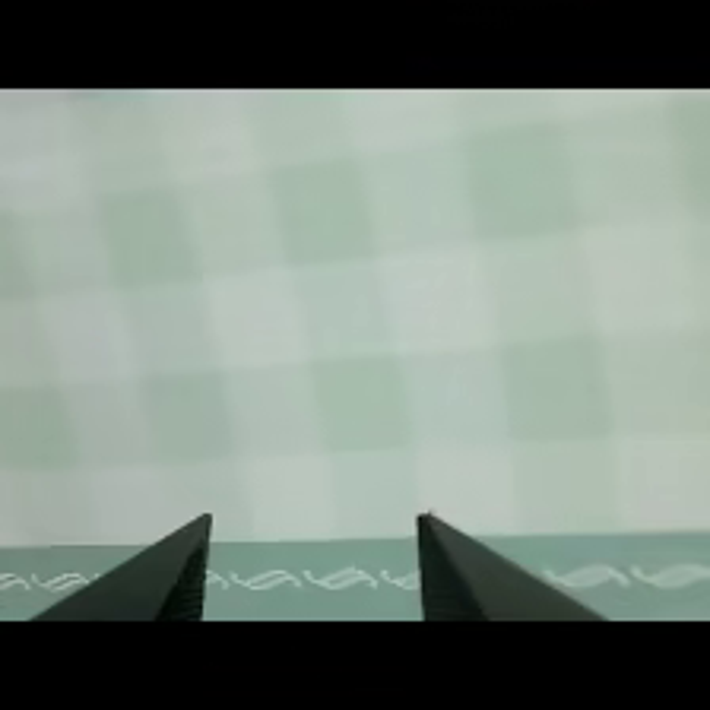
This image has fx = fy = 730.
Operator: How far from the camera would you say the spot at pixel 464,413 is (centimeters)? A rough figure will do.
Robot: 31 cm.
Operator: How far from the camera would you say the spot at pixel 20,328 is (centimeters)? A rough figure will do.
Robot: 34 cm.
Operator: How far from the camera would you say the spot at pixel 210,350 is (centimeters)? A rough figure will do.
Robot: 32 cm.
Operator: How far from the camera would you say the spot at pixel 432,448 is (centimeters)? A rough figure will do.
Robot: 31 cm.
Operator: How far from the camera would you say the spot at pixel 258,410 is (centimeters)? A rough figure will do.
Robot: 32 cm.
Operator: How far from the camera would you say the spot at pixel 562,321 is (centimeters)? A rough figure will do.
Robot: 30 cm.
